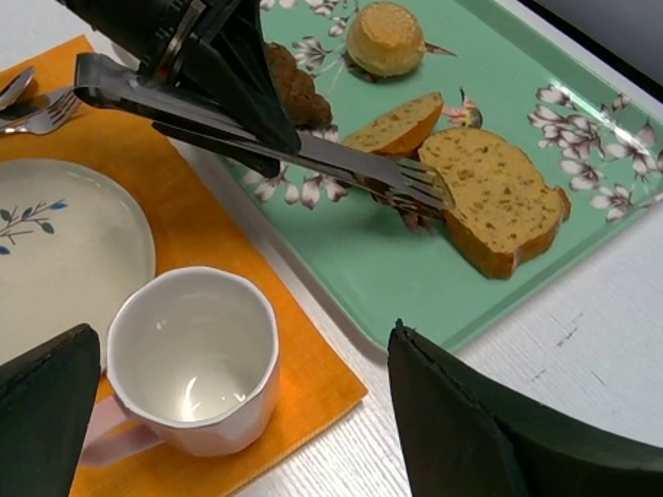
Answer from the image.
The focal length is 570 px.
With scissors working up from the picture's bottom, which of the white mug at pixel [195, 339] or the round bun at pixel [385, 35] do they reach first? the white mug
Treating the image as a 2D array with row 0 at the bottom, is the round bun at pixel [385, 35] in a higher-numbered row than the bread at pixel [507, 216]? yes
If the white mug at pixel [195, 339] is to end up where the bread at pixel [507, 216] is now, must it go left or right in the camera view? right
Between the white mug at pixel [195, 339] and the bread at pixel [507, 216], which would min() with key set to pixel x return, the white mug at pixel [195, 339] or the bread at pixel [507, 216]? the white mug
